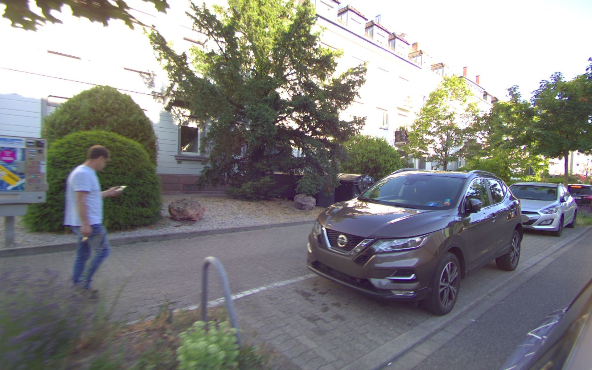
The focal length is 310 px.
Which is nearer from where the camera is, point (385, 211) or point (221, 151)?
point (385, 211)

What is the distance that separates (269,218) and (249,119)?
2735mm

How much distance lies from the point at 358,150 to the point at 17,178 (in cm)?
1354

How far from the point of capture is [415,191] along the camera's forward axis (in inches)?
217

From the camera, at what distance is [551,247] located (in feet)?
22.8

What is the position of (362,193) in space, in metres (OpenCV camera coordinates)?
(1.11, 0.19, 4.82)

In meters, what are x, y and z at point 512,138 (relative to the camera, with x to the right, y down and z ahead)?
(9.35, -1.74, 12.99)

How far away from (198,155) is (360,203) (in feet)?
37.5

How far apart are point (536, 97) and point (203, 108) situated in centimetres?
1261

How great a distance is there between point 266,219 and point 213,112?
3179 mm

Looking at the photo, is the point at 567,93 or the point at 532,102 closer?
the point at 567,93

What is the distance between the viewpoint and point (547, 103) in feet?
38.2

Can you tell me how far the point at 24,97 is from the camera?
10.4m

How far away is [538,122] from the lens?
1225 cm

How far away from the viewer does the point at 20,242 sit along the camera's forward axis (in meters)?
5.10

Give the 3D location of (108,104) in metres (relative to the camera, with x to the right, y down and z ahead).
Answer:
(-5.36, -2.17, 8.95)

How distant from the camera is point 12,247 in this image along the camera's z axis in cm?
487

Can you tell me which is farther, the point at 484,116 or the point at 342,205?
the point at 484,116

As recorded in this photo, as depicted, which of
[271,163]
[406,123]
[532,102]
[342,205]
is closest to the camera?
[342,205]

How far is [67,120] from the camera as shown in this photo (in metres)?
8.34

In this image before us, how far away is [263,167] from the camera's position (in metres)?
10.5

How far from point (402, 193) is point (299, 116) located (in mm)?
5432

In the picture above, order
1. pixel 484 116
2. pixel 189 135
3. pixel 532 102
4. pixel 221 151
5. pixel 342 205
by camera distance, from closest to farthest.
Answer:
pixel 342 205 < pixel 221 151 < pixel 532 102 < pixel 189 135 < pixel 484 116
